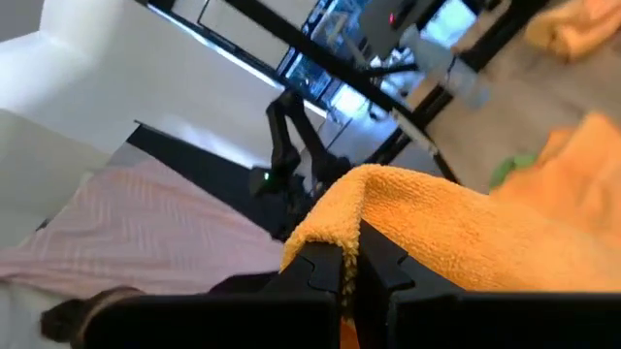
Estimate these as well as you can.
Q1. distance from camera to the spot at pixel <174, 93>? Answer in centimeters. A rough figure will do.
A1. 323 cm, roughly.

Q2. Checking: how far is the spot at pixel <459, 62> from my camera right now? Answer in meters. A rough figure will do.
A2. 0.64 m, roughly.

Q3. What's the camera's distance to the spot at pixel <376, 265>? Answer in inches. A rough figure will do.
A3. The depth is 3 in.

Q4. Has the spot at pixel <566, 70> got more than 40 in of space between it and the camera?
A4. No.

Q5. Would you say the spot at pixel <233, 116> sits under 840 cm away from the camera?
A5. Yes.

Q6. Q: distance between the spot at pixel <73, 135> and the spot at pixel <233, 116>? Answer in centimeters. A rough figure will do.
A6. Roughly 147 cm in a straight line.

